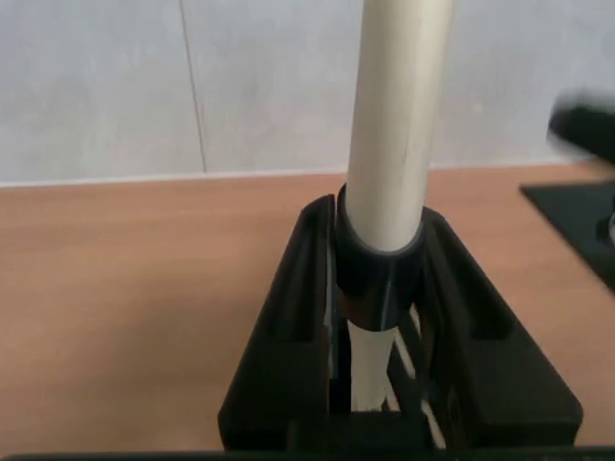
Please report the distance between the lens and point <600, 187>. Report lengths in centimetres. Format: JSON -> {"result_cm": 75.7}
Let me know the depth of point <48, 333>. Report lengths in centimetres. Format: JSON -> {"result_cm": 43.2}
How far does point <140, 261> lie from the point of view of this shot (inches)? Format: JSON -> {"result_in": 20.3}
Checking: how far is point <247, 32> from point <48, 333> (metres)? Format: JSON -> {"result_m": 0.426}
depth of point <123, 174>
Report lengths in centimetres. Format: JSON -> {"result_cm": 66.6}
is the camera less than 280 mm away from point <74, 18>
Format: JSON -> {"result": false}
